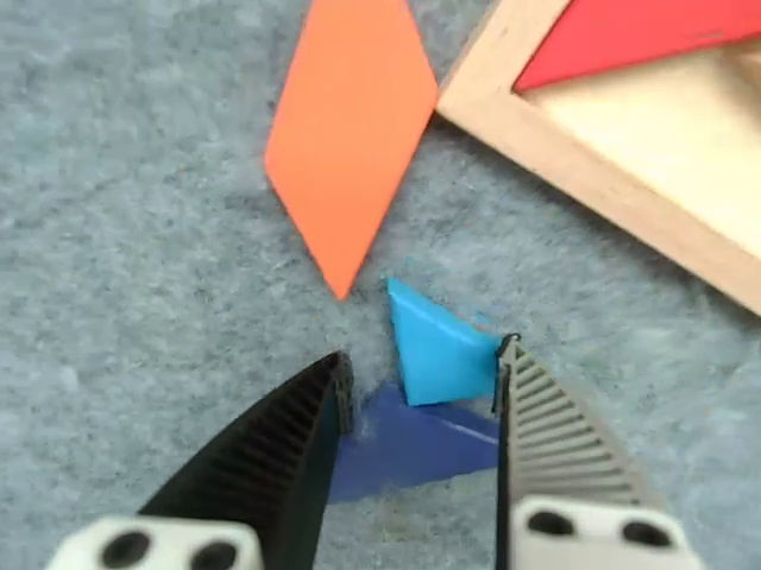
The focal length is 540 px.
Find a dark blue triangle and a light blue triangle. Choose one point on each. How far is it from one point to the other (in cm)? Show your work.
Dark blue triangle: pixel (412, 441), depth ≈ 13.8 cm
Light blue triangle: pixel (439, 350), depth ≈ 12.5 cm
Offset across the image ≈ 2.5 cm
Depth offset = 13.8 - 12.5 = 1.3 cm
Straight-line distance = sqrt(offset across the image^2 + depth offset^2) = sqrt(2.5^2 + 1.3^2) = 2.8 cm
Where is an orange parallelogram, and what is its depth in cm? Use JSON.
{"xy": [351, 131], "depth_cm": 9.7}
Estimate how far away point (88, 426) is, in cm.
15.1
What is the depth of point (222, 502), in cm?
8.3
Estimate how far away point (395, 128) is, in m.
0.097
